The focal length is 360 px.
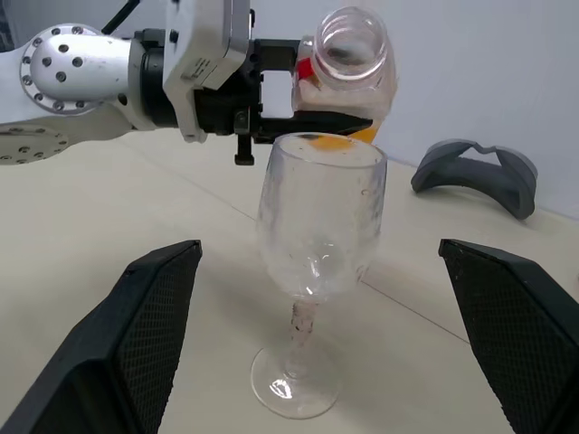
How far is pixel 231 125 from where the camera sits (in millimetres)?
226

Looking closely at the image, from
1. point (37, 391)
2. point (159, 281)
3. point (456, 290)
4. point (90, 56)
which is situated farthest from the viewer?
point (90, 56)

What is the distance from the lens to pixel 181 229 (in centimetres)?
41.9

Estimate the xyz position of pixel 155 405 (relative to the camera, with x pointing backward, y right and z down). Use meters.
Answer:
(-0.069, -0.025, 0.037)

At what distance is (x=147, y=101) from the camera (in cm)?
22.0

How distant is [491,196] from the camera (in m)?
0.556

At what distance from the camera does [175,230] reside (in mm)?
415

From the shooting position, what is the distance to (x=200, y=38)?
0.156m

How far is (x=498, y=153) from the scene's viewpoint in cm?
51.1

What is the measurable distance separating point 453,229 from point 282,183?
37.9cm

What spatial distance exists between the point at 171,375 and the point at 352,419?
19.9cm

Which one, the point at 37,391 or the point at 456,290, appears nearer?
the point at 37,391

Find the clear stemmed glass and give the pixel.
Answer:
[319, 230]

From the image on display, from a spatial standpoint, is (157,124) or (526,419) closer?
(526,419)

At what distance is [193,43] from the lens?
158 millimetres

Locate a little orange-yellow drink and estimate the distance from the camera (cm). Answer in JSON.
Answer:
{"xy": [372, 131], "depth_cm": 23.2}

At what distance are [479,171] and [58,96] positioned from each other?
21.38 inches

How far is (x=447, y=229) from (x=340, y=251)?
34.1 centimetres

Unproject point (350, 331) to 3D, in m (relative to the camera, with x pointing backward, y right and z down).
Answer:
(-0.303, 0.056, 0.096)
